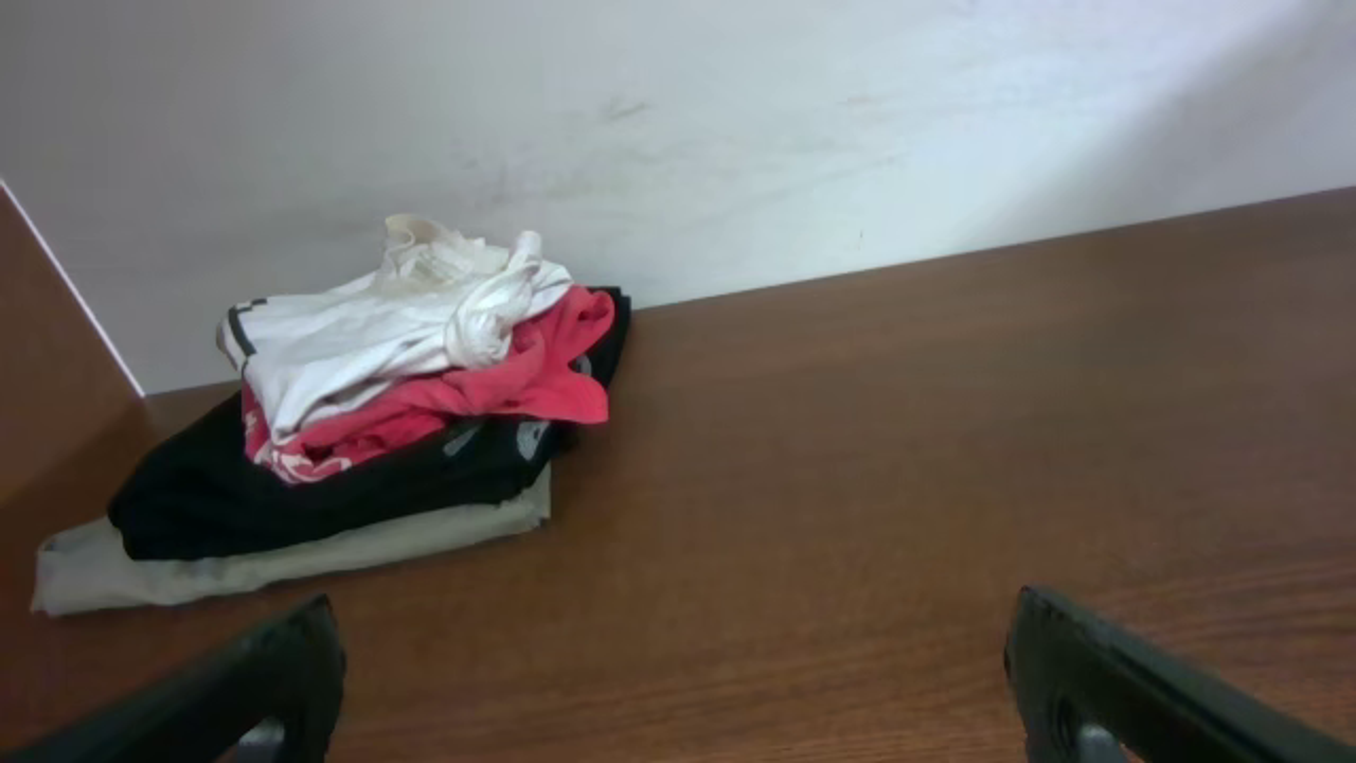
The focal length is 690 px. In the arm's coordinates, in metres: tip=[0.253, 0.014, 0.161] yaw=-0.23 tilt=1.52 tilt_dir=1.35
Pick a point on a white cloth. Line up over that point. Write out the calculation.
White cloth: at (420, 318)
Going straight down, the gripper lands: below the image
Gap right in the image ≈ -0.161 m
Gap up in the image ≈ 0.292 m
Image right, in the arm's axes = (cos(yaw), sin(yaw)) = (cos(-0.23), sin(-0.23)) = (0.974, -0.228)
Image up, in the arm's axes = (-sin(yaw), cos(yaw)) = (0.228, 0.974)
Move = gap right * image right + gap up * image up = -0.161 * (0.974, -0.228) + 0.292 * (0.228, 0.974) = (-0.090, 0.321) m
Goal = tip + move = (0.253, 0.014) + (-0.090, 0.321) = (0.163, 0.335) m
Distance to move = sqrt((-0.090)^2 + 0.321^2) = 0.333 m
Lined up before moving (within 0.02 m)? 0.333 >= 0.02, so no
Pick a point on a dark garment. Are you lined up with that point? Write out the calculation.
Dark garment: at (204, 505)
Going straight down, the gripper lands: below the image
Gap right in the image ≈ -0.295 m
Gap up in the image ≈ 0.234 m
Image right, in the arm's axes = (cos(yaw), sin(yaw)) = (cos(-0.23), sin(-0.23)) = (0.974, -0.228)
Image up, in the arm's axes = (-sin(yaw), cos(yaw)) = (0.228, 0.974)
Move = gap right * image right + gap up * image up = -0.295 * (0.974, -0.228) + 0.234 * (0.228, 0.974) = (-0.234, 0.295) m
Goal = tip + move = (0.253, 0.014) + (-0.234, 0.295) = (0.019, 0.309) m
Distance to move = sqrt((-0.234)^2 + 0.295^2) = 0.377 m
Lined up (within 0.02 m)? 0.377 >= 0.02, so no
